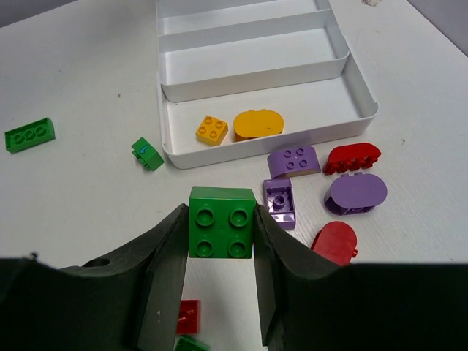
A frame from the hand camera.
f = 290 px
Q: If you set the square green brick located at column 147, row 155 next to the longer green lego located at column 36, row 133 on a table, which would be smaller?
A: The square green brick
Q: Does the yellow lego located at column 212, row 131 measure narrower than 50 mm? True or false?
A: True
Q: Taking the longer green lego located at column 36, row 133 as the reference point, is the white tray located at column 247, row 49 to the right or to the left in the picture?
A: Right
Q: For the white tray located at column 247, row 49 to end up at the square green brick located at column 147, row 155, does it shift right or left?
A: Left
Q: Imagine sliding the white tray located at column 247, row 49 to where the yellow lego located at column 212, row 131 is: how far left/right, up/down and forward/back does it go, by the camera's axes?
A: Left 49 mm, then down 141 mm, then back 76 mm
Q: To reach the white tray located at column 247, row 49, which vertical direction in the picture must the longer green lego located at column 36, row 133 travel?
A: Up
Q: Going by the picture alone, is the white tray located at column 247, row 49 up or down from the square green brick located at column 147, row 155? One word.
A: Up
